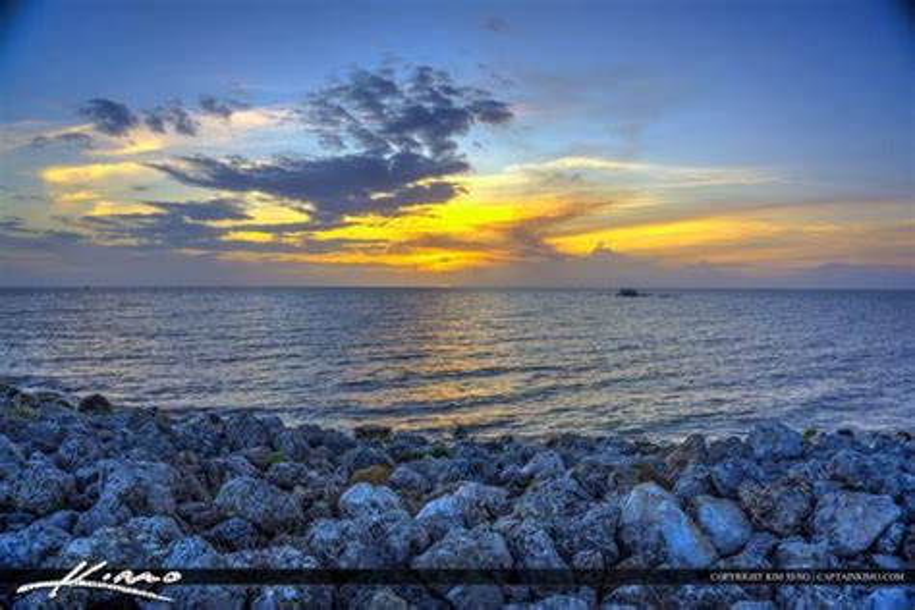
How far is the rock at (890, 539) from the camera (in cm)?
512.9
